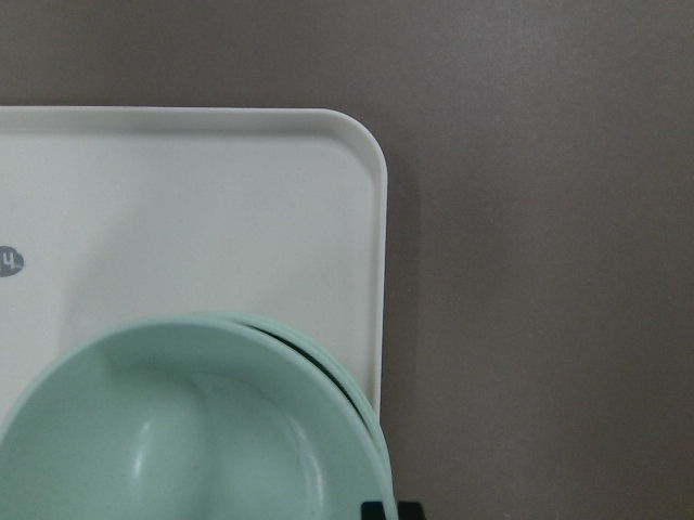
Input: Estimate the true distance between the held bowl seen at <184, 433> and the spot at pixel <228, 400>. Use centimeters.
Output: Around 2.4 centimeters, point to point.
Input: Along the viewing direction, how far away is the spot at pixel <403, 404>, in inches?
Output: Somewhere near 9.7 inches.
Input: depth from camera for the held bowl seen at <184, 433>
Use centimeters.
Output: Depth: 22.2 centimeters.
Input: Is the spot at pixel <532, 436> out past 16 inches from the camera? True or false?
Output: false
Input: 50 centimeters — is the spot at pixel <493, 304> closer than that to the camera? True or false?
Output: true
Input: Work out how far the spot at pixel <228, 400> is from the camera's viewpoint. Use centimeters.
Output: Depth: 22.3 centimeters.
